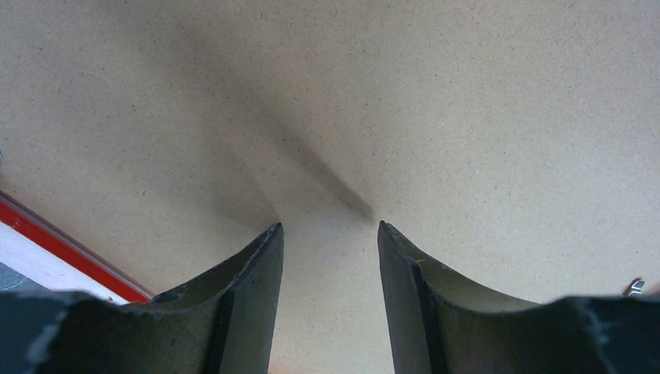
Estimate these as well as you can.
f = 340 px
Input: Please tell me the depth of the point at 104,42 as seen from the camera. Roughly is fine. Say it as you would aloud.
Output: eleven centimetres
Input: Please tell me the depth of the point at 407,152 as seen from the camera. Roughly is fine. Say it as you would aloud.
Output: fifteen centimetres
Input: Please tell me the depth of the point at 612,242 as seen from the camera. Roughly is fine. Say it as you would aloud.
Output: nineteen centimetres
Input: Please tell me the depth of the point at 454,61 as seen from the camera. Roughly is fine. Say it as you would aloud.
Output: thirteen centimetres
